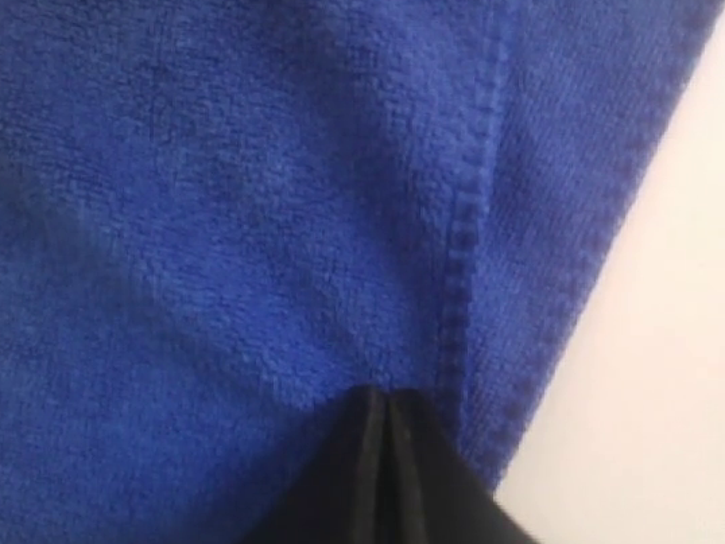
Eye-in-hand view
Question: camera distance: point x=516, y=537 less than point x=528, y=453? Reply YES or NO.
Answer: YES

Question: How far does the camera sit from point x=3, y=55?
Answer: 4.3 inches

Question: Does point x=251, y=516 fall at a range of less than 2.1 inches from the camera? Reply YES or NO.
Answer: NO

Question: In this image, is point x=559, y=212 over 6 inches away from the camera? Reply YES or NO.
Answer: NO

